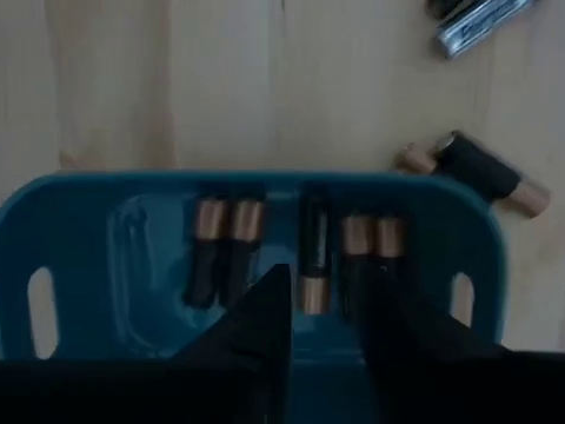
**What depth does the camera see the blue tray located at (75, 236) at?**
14.7 cm

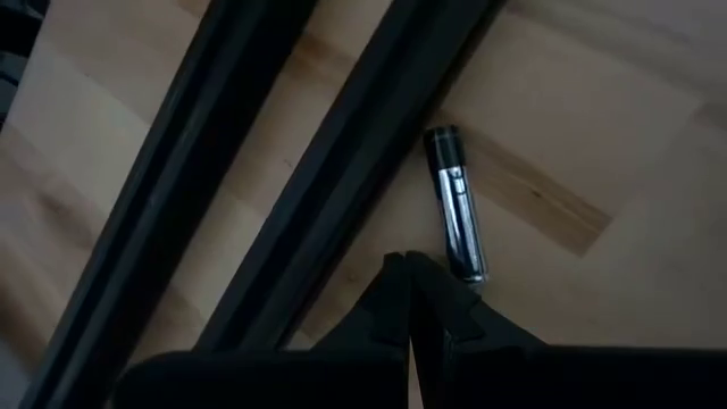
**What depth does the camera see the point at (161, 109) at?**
12.0 cm

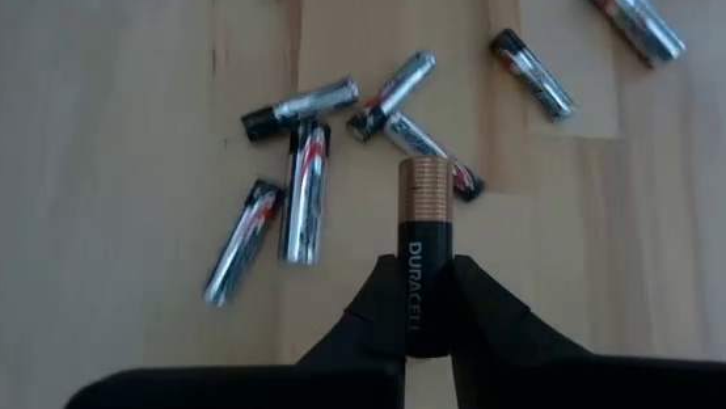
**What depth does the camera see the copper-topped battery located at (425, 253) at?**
9.9 cm

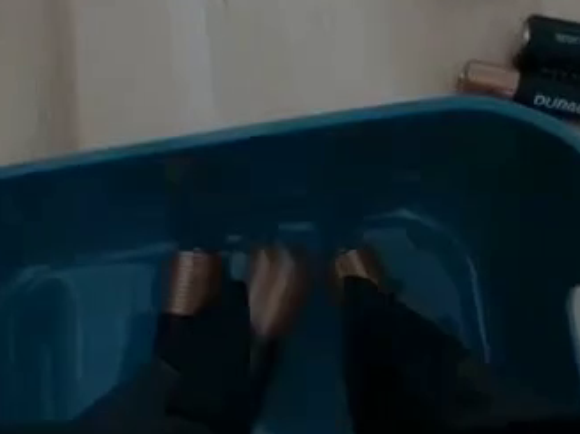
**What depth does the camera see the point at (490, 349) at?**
15.0 cm

